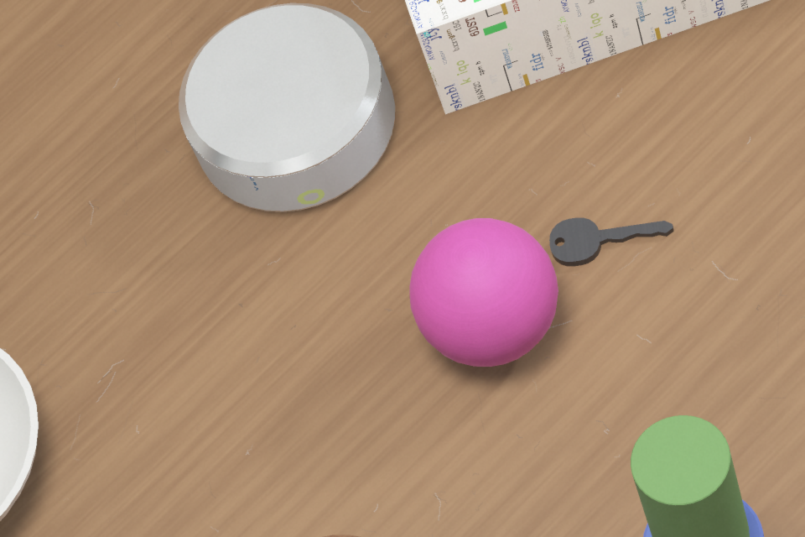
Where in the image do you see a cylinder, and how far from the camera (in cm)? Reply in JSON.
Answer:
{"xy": [688, 480], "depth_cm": 88.5}

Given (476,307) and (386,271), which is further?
(386,271)

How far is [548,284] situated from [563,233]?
5.4 centimetres

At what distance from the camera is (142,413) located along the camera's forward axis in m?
1.082

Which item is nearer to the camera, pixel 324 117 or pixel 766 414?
pixel 766 414

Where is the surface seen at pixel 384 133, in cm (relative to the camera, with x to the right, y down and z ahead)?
(-0.7, -5.5, 111.1)

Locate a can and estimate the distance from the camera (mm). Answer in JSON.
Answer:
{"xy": [287, 106], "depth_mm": 1100}

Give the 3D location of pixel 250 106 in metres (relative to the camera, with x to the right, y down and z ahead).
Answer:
(-0.061, -0.065, 1.104)

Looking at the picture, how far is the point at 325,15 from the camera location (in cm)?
111.9

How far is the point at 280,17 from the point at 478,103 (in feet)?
0.291

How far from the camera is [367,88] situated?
3.596 ft

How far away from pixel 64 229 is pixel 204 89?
0.280 ft

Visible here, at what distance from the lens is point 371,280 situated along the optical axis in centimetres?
109.1

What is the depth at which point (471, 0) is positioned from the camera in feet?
3.534

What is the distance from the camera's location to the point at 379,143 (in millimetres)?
1109

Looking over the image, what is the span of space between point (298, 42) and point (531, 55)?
0.312 ft

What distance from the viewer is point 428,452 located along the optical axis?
1045 millimetres

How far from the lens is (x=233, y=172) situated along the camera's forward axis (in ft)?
3.588

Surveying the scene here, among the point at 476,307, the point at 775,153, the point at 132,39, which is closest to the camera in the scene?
the point at 476,307
